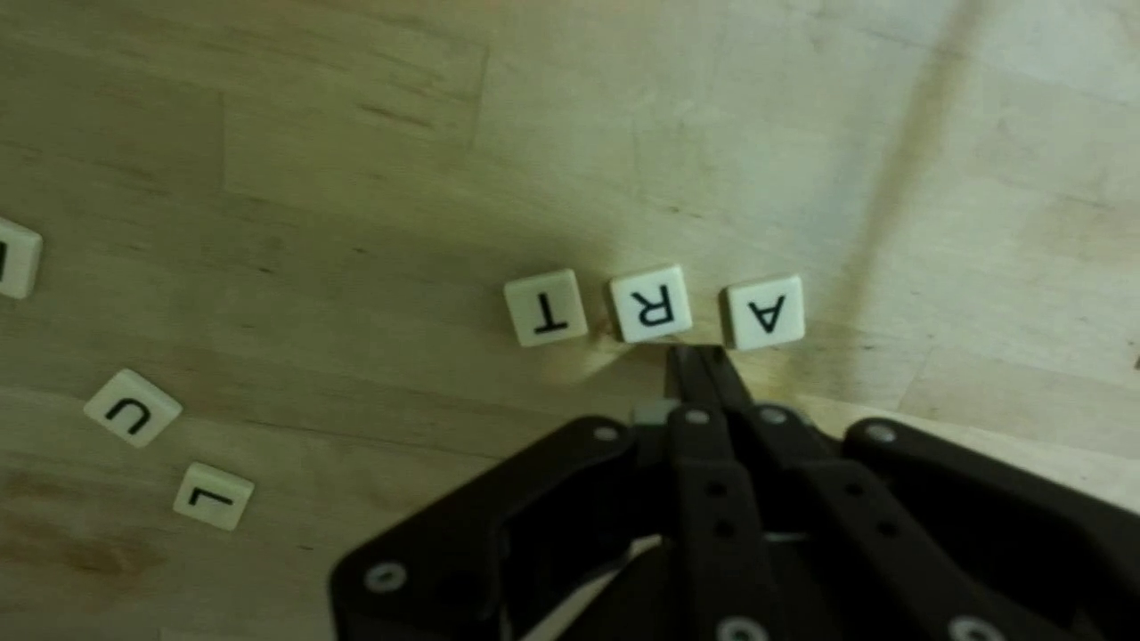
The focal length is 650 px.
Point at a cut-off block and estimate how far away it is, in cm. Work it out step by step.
Location: (17, 258)
Edge pixels: (21, 225), (21, 298)
Size in the image = 298 − 225 = 73 px
Actual size ≈ 1.9 cm
Distance from the camera = focal length × actual size / size in the image = 650 × 1.9 / 73 = 16.9 cm
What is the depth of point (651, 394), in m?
0.188
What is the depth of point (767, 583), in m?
0.076
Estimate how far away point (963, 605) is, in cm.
7.2
